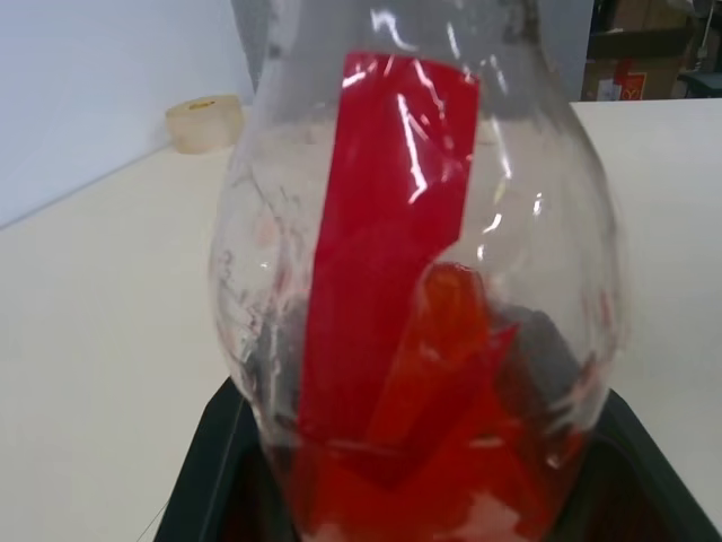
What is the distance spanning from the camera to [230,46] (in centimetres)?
76.9

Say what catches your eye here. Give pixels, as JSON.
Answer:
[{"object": "bottle", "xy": [419, 281]}]

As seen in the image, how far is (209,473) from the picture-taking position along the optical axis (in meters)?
0.063

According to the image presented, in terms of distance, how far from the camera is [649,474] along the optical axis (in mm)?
63

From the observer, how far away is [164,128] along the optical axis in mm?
666

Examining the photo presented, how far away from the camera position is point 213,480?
0.203 ft

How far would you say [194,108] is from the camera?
0.604 metres
